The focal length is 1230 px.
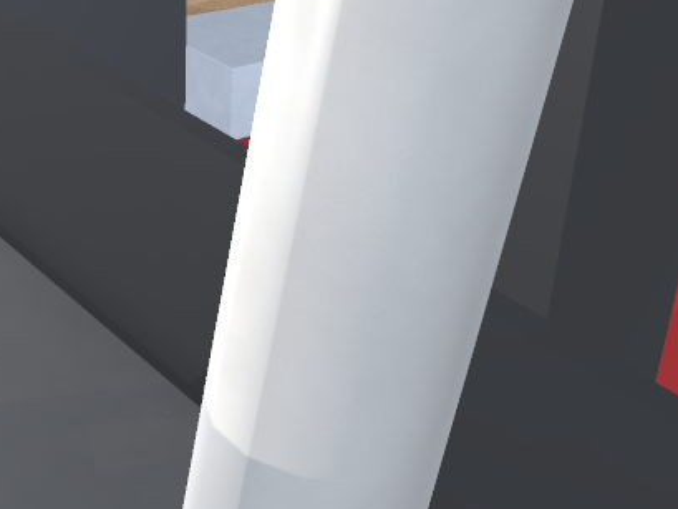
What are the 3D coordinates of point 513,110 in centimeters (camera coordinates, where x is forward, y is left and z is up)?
(32.9, -4.7, 3.9)

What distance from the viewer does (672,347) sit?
8.095ft

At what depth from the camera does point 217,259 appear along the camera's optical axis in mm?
822

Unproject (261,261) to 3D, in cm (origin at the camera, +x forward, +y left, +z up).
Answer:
(35.6, 2.3, -0.2)

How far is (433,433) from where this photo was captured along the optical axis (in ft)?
1.246

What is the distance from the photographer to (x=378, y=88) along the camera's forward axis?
0.318 metres

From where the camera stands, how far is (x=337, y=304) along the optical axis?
13.57 inches

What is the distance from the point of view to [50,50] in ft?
3.046

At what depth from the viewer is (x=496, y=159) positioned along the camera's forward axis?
0.335m

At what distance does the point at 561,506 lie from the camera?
0.630 m

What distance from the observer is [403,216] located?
0.333 m
